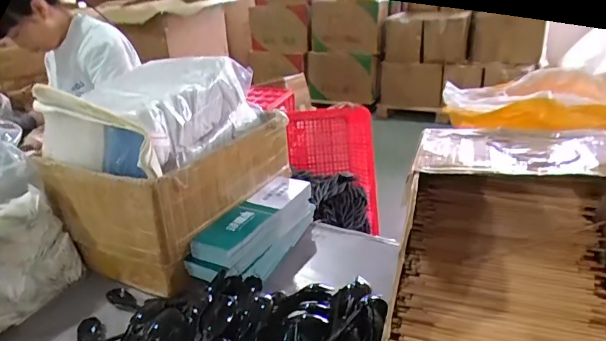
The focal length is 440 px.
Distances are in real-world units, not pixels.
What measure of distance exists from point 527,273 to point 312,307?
1.033 feet

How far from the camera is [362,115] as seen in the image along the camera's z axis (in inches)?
68.57

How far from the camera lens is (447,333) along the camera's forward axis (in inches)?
22.51

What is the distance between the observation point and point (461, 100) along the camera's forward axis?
3.263ft

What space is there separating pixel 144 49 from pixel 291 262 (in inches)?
65.28

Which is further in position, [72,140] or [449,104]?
[449,104]

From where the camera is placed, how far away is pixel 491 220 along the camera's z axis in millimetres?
748

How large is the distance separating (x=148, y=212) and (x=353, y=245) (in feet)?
1.273

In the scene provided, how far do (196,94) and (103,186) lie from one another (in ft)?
0.719

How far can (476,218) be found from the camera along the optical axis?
750mm

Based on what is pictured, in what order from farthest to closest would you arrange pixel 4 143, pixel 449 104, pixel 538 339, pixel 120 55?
pixel 120 55
pixel 449 104
pixel 4 143
pixel 538 339

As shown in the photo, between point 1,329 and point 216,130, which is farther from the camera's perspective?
point 216,130

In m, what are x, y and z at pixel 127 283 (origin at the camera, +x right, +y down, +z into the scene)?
(-0.301, 0.194, 0.764)

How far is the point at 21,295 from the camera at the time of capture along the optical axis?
2.292 feet

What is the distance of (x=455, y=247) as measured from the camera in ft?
2.200

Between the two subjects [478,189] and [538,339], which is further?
[478,189]

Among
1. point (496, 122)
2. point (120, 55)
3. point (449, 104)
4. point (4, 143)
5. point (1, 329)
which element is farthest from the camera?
point (120, 55)

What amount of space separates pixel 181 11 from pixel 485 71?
1.622 metres

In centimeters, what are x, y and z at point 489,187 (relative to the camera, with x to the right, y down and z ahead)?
(30.7, 2.8, 73.1)

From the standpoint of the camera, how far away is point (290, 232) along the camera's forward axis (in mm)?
863

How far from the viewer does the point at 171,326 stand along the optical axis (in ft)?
1.945

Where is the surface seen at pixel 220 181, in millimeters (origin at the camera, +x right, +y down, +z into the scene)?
(-147, 20, 790)

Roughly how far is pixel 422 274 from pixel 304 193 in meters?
0.303
